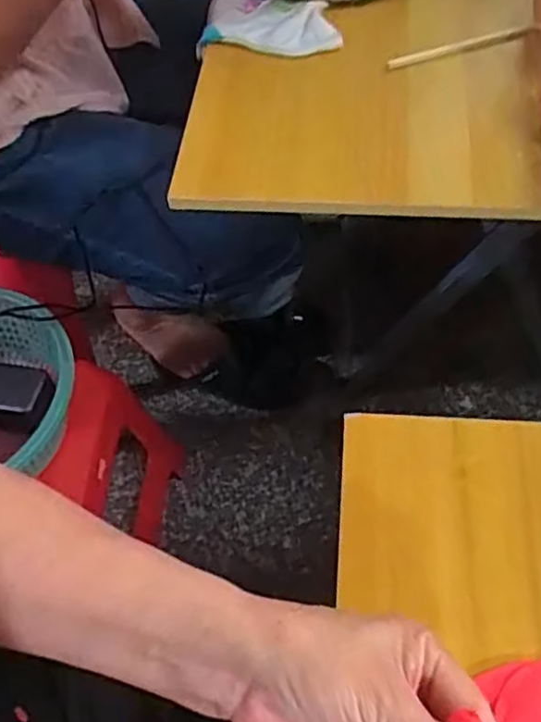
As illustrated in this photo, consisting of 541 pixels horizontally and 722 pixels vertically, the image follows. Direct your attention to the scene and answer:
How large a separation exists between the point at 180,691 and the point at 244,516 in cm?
64.1

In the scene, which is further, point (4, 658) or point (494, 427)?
point (494, 427)

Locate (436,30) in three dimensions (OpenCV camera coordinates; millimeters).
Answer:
(157, -314, 631)

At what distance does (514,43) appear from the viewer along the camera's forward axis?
582 mm

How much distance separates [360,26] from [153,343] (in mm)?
562

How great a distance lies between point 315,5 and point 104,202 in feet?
0.907

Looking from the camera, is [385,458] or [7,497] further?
[385,458]

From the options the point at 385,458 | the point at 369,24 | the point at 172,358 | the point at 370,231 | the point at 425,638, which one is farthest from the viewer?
the point at 172,358

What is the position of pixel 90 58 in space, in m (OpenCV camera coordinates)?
(-0.215, -0.361, 0.799)

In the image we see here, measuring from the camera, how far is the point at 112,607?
0.307 m

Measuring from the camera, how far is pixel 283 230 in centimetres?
64.8

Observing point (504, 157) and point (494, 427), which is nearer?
point (494, 427)

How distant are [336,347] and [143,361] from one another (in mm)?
321

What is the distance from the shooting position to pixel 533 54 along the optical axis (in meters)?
0.589

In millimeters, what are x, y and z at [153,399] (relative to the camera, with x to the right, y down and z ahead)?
(-183, 59, 1055)

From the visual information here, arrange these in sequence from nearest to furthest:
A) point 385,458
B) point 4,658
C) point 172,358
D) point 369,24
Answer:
1. point 4,658
2. point 385,458
3. point 369,24
4. point 172,358

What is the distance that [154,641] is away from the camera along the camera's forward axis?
11.86 inches

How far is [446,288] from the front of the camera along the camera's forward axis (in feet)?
2.657

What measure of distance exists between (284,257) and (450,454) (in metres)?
0.325

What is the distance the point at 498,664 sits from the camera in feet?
1.184

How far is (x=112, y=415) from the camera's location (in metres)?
0.770

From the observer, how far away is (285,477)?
96.0 centimetres

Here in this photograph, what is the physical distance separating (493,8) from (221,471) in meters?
0.660
